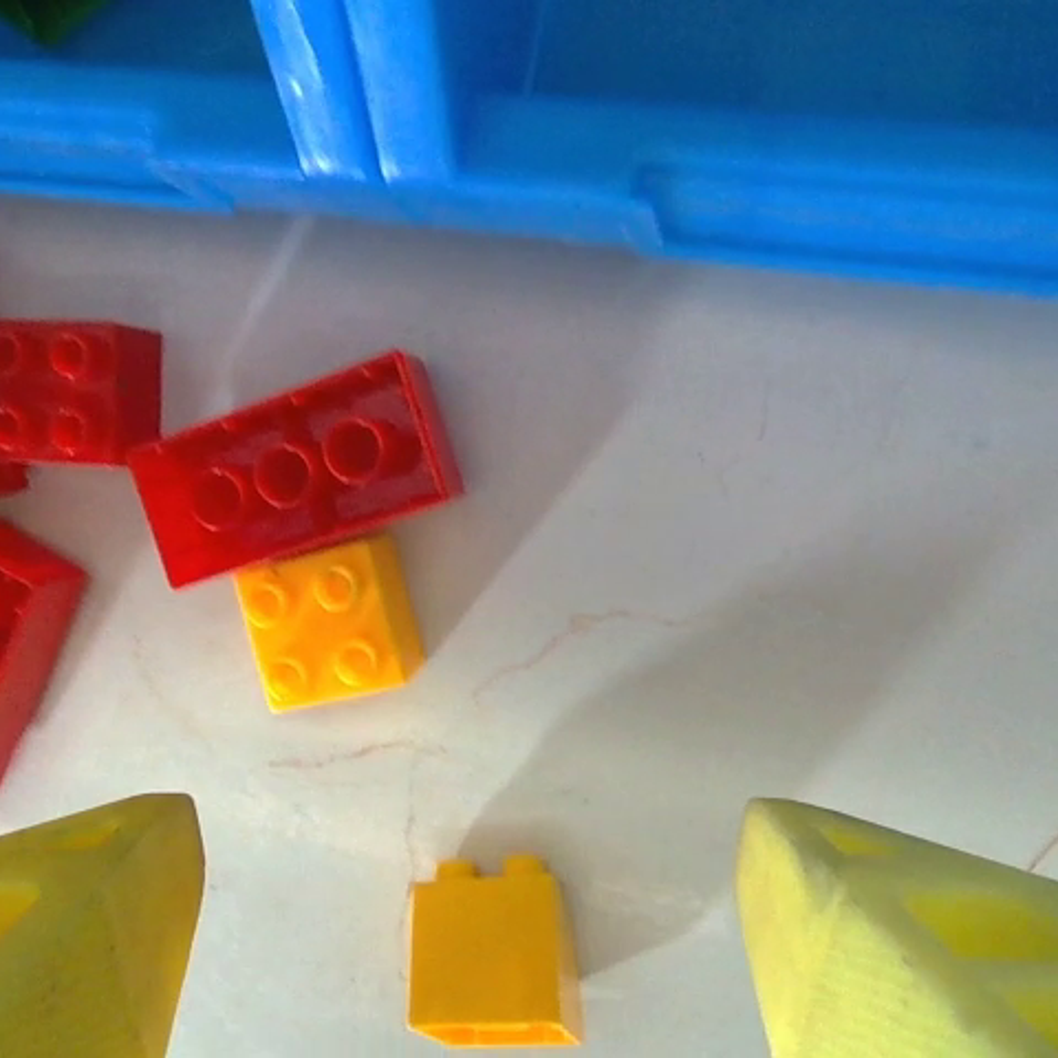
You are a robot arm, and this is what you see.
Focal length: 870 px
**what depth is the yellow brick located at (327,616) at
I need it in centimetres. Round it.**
18

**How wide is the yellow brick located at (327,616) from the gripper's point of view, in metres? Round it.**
0.03

